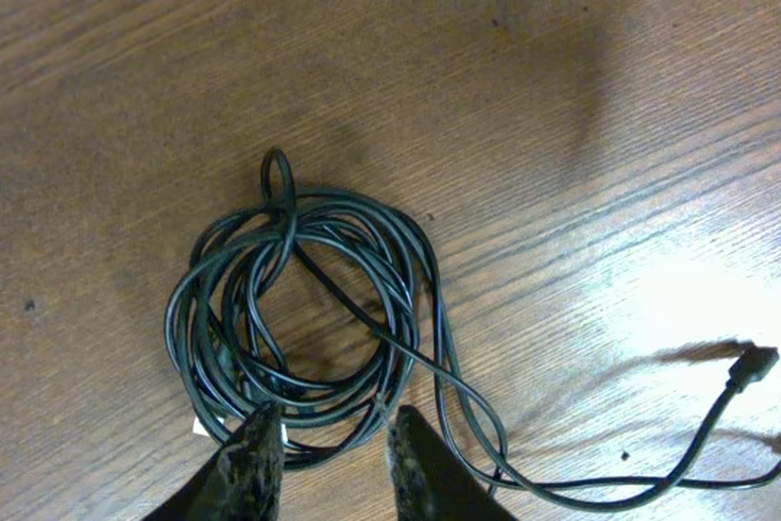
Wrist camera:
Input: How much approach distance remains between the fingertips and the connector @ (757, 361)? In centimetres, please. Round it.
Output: 11 centimetres
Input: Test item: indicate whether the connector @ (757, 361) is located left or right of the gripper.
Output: Right
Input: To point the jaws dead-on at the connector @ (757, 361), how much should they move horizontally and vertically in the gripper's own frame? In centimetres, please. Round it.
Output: 20 centimetres right, 7 centimetres down
